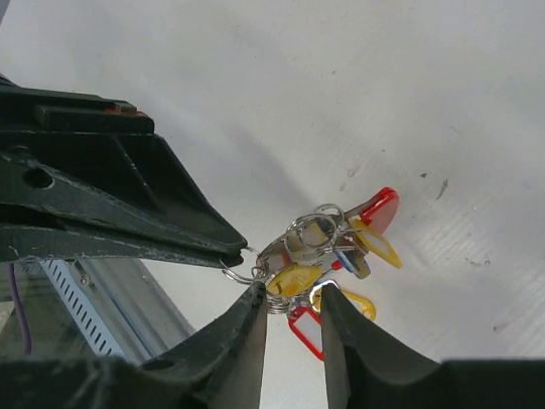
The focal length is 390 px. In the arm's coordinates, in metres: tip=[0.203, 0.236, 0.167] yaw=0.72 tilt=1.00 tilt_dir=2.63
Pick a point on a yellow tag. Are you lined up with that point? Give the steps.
Yellow tag: at (294, 279)
Going straight down, the gripper lands at: (391, 276)
Error right in the picture ≈ -0.014 m
Error up in the picture ≈ 0.003 m
Picture right, in the arm's axes = (cos(yaw), sin(yaw)) = (cos(0.72), sin(0.72)) = (0.752, 0.659)
Picture up, in the arm's axes = (-sin(yaw), cos(yaw)) = (-0.659, 0.752)
Move = error right × picture right + error up × picture up = -0.014 × (0.752, 0.659) + 0.003 × (-0.659, 0.752) = (-0.013, -0.007) m
New position = tip + move = (0.203, 0.236) + (-0.013, -0.007) = (0.190, 0.229) m
Distance to move = √((-0.013)² + (-0.007)²) = 0.015 m
Lined up (within 0.02 m)? 0.015 < 0.02, so yes
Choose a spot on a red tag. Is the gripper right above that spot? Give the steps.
Red tag: at (303, 319)
Going straight down, the gripper lands at: (391, 276)
Error right in the picture ≈ -0.070 m
Error up in the picture ≈ -0.036 m
Picture right, in the arm's axes = (cos(yaw), sin(yaw)) = (cos(0.72), sin(0.72)) = (0.752, 0.659)
Picture up, in the arm's axes = (-sin(yaw), cos(yaw)) = (-0.659, 0.752)
Move = error right × picture right + error up × picture up = -0.070 × (0.752, 0.659) + (-0.036) × (-0.659, 0.752) = (-0.029, -0.073) m
New position = tip + move = (0.203, 0.236) + (-0.029, -0.073) = (0.174, 0.163) m
Distance to move = √((-0.029)² + (-0.073)²) = 0.079 m
Lined up (within 0.02 m)? 0.079 ≥ 0.02, so no
